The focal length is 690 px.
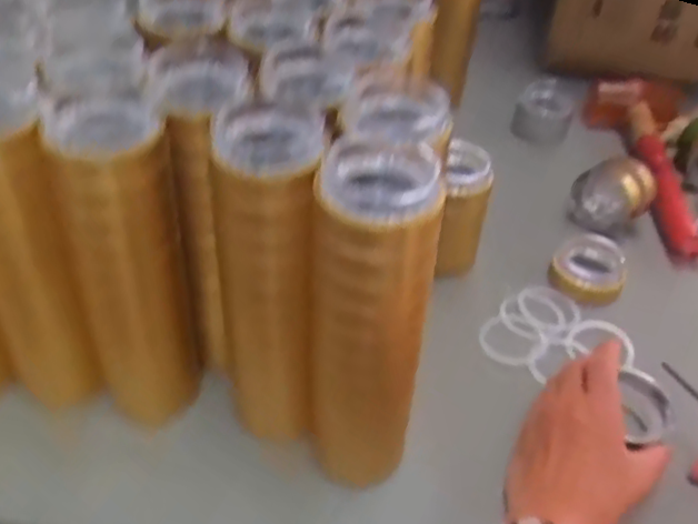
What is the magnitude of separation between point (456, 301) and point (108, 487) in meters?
0.354

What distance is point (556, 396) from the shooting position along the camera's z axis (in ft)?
1.610

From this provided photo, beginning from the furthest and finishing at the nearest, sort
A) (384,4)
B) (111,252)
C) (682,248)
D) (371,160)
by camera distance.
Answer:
(682,248), (384,4), (111,252), (371,160)

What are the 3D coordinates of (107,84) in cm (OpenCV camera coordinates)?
(-14.0, -10.3, 39.9)

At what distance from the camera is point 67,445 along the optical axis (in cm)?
52.2

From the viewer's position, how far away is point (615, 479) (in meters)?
0.454

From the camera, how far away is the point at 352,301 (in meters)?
0.370

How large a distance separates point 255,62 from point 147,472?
304mm

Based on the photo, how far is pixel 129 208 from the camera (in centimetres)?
41.0

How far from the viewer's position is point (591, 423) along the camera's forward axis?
1.530ft

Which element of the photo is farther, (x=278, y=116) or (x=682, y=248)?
(x=682, y=248)

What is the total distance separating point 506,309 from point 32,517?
0.422m

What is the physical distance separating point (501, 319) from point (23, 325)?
0.393 meters

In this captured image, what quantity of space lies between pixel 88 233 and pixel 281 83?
0.150m

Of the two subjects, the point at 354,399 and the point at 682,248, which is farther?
the point at 682,248

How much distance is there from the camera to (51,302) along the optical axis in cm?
47.2

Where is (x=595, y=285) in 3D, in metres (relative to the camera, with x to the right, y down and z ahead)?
(0.231, 0.022, 0.646)

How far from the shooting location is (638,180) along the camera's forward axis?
73.3cm

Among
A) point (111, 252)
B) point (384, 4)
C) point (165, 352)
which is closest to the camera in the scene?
point (111, 252)

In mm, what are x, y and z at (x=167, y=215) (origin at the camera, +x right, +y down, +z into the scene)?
(-115, -29, 434)

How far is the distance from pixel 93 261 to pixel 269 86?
15.6cm

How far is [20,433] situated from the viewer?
52.5 cm

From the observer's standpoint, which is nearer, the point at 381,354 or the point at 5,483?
the point at 381,354
